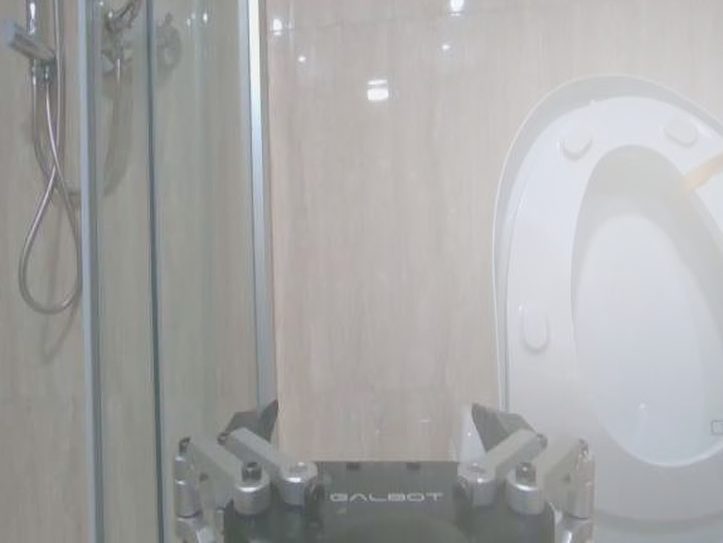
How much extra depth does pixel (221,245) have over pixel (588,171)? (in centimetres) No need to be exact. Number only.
19

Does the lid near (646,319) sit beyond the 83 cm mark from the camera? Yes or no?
no

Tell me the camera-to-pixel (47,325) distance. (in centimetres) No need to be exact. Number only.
92

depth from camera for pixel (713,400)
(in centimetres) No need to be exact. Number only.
52

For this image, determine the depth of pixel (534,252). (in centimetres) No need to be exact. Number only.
53

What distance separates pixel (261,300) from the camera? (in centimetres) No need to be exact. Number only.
88

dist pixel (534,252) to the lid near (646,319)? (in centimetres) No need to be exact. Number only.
19

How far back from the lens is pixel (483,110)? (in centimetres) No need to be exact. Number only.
88

